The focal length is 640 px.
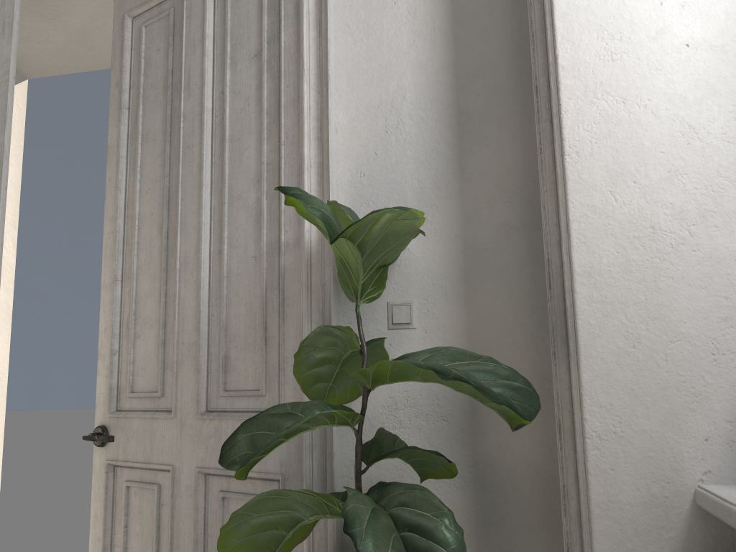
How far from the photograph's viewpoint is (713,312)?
4.28ft

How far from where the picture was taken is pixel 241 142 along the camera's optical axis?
7.06 ft

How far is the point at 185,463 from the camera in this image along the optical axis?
6.86 feet

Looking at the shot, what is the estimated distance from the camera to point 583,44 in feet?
4.74

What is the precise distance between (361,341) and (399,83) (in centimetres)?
88

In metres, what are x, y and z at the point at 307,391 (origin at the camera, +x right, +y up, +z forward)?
(-0.16, -0.29, 1.71)

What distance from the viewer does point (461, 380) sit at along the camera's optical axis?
3.89 feet

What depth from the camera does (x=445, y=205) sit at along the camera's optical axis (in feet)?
6.00

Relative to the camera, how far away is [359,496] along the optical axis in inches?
48.3

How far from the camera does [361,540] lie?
111 centimetres

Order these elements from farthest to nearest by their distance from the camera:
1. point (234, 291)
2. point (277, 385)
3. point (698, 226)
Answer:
point (234, 291), point (277, 385), point (698, 226)

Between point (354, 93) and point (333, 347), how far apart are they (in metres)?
0.81

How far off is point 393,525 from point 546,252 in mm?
706

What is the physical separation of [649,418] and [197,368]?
1393mm

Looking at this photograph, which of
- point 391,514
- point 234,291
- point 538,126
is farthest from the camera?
point 234,291

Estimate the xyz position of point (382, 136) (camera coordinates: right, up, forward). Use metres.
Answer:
(0.04, 0.43, 1.90)

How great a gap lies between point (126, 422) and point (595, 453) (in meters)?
1.67

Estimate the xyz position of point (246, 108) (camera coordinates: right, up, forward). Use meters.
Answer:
(-0.41, 0.58, 2.16)

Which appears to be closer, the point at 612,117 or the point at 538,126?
the point at 612,117

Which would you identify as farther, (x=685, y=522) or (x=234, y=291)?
(x=234, y=291)

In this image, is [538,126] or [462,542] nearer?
[462,542]

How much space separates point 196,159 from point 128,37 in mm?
767

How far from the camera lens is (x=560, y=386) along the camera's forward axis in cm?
144
